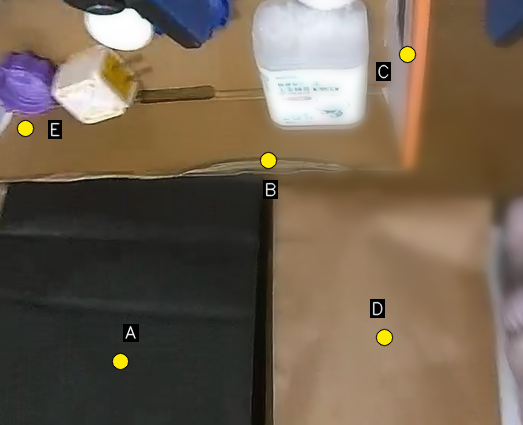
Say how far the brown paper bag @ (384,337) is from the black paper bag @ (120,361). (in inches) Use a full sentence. The brown paper bag @ (384,337) and the black paper bag @ (120,361) are 8.7 inches apart.
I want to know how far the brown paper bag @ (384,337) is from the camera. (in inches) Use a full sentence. As far as I can tell, the brown paper bag @ (384,337) is 18.8 inches from the camera.
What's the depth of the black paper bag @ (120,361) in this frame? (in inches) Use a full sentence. Seen from the camera, the black paper bag @ (120,361) lies at a depth of 17.6 inches.
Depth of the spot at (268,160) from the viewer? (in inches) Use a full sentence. The z-distance from the camera to the spot at (268,160) is 14.7 inches.
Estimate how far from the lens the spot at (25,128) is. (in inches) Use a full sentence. The range from the camera to the spot at (25,128) is 16.8 inches.
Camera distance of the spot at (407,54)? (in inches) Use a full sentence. The spot at (407,54) has a depth from the camera of 11.0 inches.
